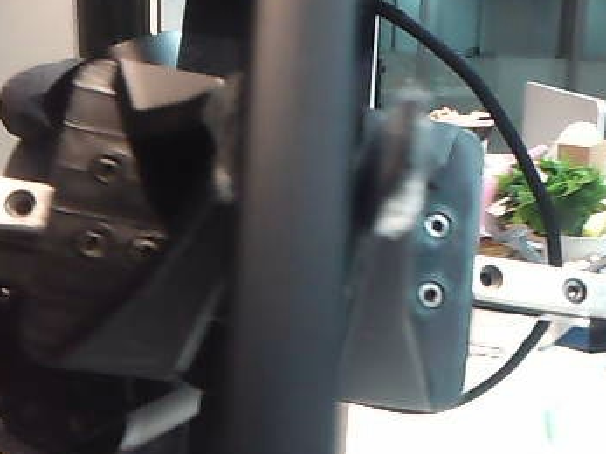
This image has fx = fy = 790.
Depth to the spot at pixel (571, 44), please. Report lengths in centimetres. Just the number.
512.1

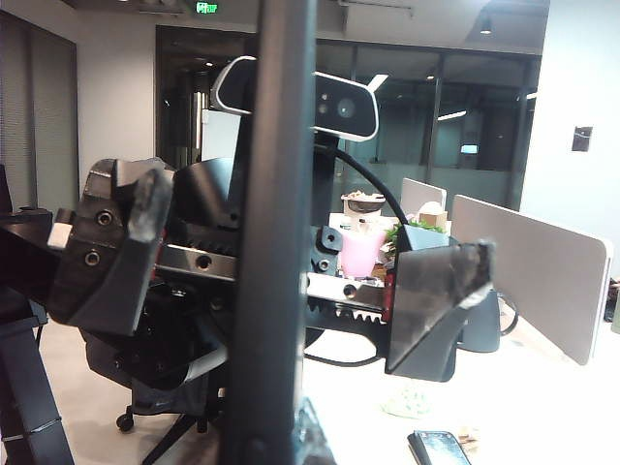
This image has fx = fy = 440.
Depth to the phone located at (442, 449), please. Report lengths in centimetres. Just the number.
74.3

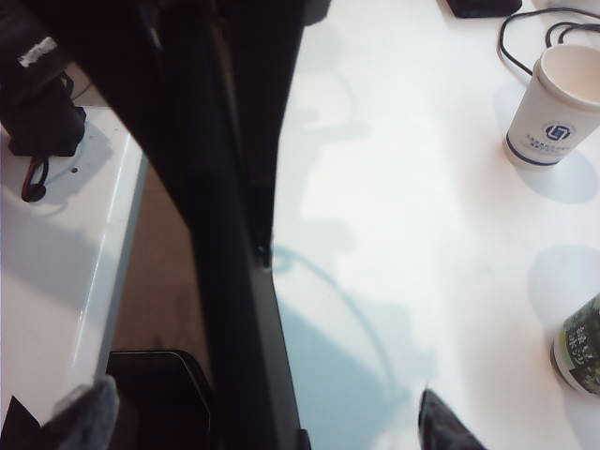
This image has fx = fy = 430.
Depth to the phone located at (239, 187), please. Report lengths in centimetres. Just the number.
9.3

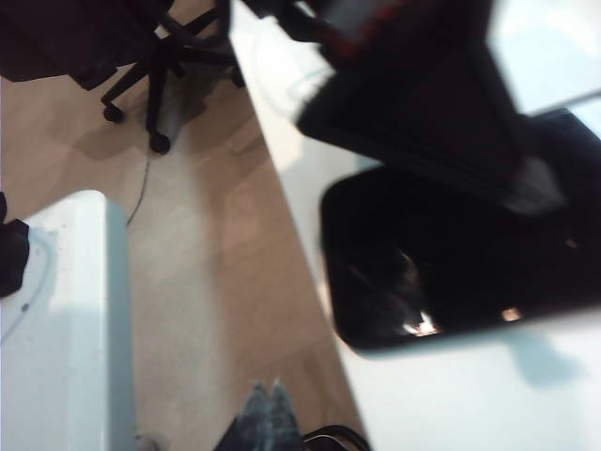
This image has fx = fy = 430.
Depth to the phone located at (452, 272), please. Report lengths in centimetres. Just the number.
16.5

